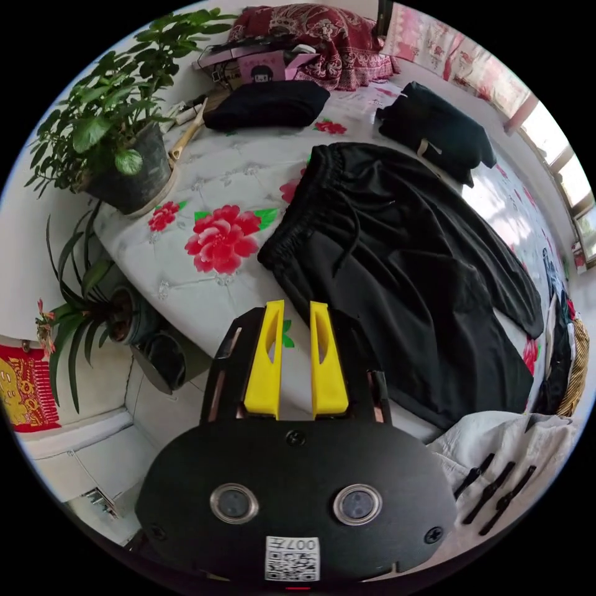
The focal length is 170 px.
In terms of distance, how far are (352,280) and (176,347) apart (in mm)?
813

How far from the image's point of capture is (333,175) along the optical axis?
0.753 ft

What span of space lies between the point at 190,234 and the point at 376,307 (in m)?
0.311

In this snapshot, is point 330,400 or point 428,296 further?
point 428,296

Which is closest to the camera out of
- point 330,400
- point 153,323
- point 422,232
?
point 330,400

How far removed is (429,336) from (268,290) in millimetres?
241

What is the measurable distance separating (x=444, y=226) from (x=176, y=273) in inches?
18.39

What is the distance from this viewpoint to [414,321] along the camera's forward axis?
0.708 ft

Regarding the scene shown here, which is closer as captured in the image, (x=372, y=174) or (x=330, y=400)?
(x=330, y=400)

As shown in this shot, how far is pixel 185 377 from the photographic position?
66.0 centimetres

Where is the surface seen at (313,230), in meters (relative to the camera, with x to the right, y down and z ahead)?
(0.019, -0.102, 0.231)

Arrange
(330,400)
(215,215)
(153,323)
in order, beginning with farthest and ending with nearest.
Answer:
1. (153,323)
2. (215,215)
3. (330,400)

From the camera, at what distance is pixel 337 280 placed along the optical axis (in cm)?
22.3

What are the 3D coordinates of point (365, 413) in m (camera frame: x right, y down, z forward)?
(0.026, 0.043, 0.058)

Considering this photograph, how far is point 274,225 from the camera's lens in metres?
0.251

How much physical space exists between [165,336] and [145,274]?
1.983ft

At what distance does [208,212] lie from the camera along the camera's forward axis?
0.256 metres

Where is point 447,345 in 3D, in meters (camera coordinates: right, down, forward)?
(0.230, 0.066, 0.209)

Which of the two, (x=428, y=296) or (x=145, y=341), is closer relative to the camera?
(x=428, y=296)

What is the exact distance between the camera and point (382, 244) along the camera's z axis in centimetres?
23.6

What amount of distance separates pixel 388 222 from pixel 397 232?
0.021 meters

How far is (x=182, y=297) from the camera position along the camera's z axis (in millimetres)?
229

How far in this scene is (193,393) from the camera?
0.985 metres
